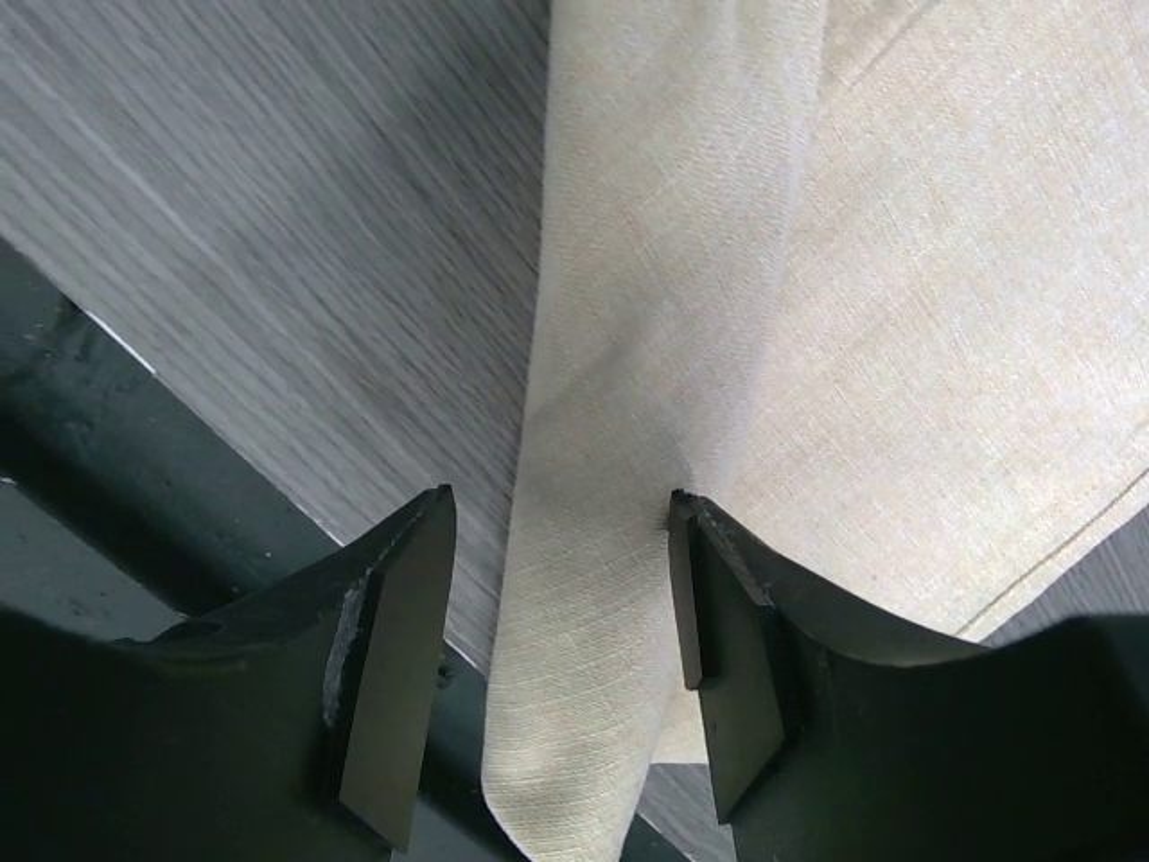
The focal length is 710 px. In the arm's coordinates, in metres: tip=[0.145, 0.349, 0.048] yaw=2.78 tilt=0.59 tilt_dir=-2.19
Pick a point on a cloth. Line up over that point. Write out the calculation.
Cloth: at (844, 277)
Spot straight below the gripper: (550, 477)
Gap right in the picture ≈ 0.078 m
Gap up in the picture ≈ 0.046 m
Picture right, in the arm's axes = (cos(yaw), sin(yaw)) = (cos(2.78), sin(2.78)) = (-0.935, 0.354)
Picture up, in the arm's axes = (-sin(yaw), cos(yaw)) = (-0.354, -0.935)
Move = gap right × picture right + gap up × picture up = 0.078 × (-0.935, 0.354) + 0.046 × (-0.354, -0.935) = (-0.089, -0.015) m
New position = tip + move = (0.145, 0.349) + (-0.089, -0.015) = (0.056, 0.334) m
Distance to move = √((-0.089)² + (-0.015)²) = 0.090 m
Lined up before the move (within 0.02 m)? 0.090 ≥ 0.02, so no
